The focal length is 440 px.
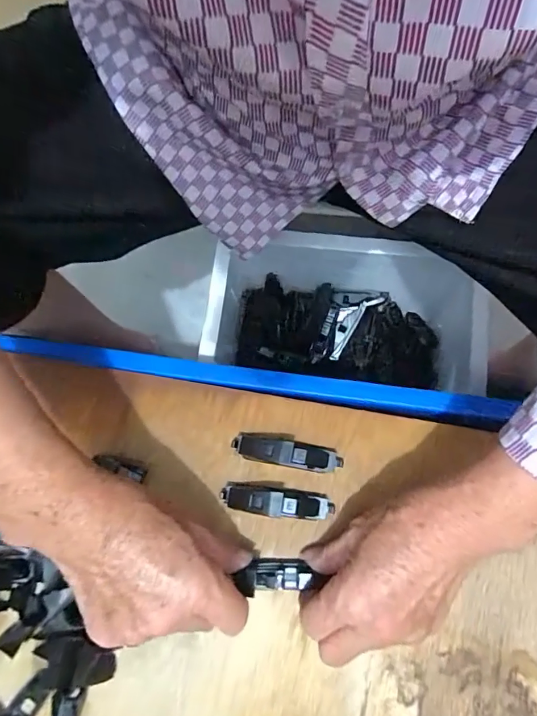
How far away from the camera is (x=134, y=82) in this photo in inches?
12.94

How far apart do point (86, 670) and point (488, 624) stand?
274 millimetres

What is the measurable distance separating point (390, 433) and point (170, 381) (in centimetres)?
18.0

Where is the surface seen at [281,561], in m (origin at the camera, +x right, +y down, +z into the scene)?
(0.010, 0.148, 0.310)

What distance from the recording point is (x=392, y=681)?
11.29 inches

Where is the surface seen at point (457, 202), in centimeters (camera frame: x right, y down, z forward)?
(14.8, -12.0, 34.3)

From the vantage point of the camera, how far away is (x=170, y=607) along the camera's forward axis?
0.236m

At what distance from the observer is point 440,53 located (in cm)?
18.4

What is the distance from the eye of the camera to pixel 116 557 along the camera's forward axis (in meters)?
0.237

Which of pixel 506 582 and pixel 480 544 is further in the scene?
pixel 506 582

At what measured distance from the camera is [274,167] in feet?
1.144

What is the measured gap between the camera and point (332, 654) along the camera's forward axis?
0.837ft

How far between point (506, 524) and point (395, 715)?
0.170 m

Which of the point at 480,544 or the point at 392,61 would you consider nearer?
the point at 392,61

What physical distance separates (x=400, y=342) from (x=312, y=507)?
1.132 feet

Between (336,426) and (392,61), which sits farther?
(336,426)

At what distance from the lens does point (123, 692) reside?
302mm

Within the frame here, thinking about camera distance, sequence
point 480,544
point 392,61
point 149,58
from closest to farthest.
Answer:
point 392,61 < point 480,544 < point 149,58

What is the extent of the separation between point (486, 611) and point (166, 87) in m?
0.429

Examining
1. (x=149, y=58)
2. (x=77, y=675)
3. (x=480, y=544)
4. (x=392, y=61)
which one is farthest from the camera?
(x=149, y=58)

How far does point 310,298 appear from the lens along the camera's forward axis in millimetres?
567

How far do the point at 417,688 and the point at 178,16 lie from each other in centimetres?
40.2

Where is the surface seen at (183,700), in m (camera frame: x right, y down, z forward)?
(-0.059, 0.240, 0.298)
